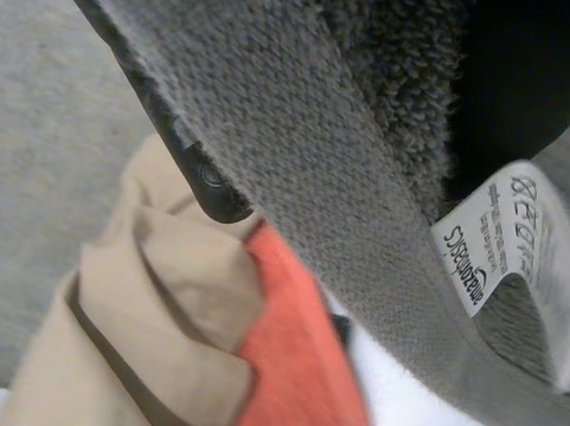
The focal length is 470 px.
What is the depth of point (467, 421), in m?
0.225
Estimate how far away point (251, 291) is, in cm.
31.4
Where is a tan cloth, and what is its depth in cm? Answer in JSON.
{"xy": [94, 419], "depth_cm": 22.1}
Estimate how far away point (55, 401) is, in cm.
22.9
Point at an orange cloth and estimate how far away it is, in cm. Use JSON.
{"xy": [301, 425], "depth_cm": 26.0}
